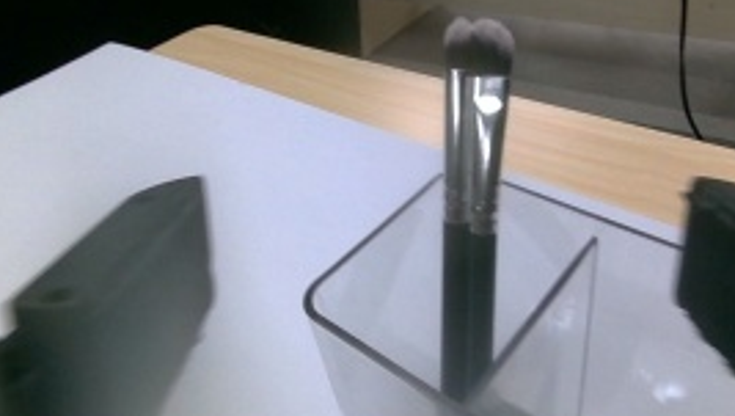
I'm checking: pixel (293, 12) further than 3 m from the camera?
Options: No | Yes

No

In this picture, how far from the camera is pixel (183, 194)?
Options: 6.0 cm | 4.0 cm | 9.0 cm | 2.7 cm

9.0 cm

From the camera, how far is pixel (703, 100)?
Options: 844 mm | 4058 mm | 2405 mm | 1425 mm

1425 mm

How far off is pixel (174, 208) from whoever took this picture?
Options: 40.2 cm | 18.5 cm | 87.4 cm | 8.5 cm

8.5 cm

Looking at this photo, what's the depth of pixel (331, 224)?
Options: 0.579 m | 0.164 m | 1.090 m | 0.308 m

0.308 m

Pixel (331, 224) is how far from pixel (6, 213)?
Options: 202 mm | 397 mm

202 mm

